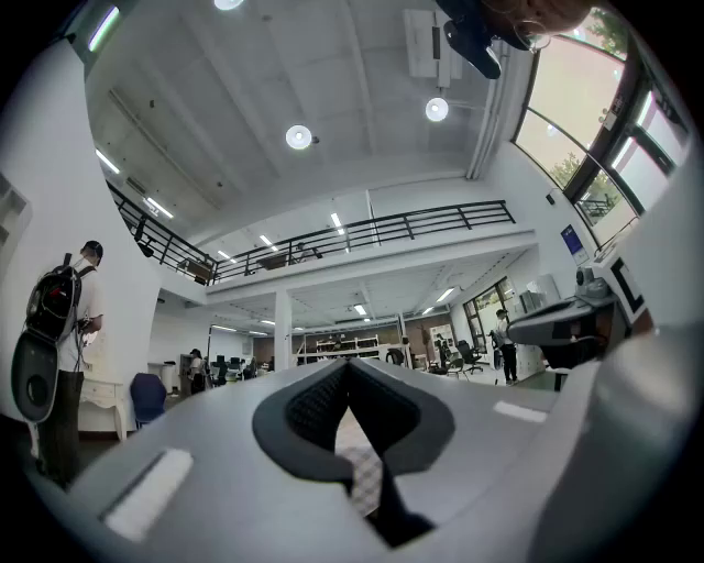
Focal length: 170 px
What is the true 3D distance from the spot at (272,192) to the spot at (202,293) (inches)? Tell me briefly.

Straight-line distance, the spot at (272,192) to the spot at (202,293): 143.4in.

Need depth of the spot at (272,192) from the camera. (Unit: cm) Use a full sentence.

The depth of the spot at (272,192) is 475.2cm.

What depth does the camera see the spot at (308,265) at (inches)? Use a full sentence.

The camera is separated from the spot at (308,265) by 122.0in.

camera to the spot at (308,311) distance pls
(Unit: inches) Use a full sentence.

The camera sees the spot at (308,311) at a depth of 219.9in.

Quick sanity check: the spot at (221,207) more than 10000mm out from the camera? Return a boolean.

false

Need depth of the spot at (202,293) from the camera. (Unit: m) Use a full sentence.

The camera sees the spot at (202,293) at a depth of 3.515m.

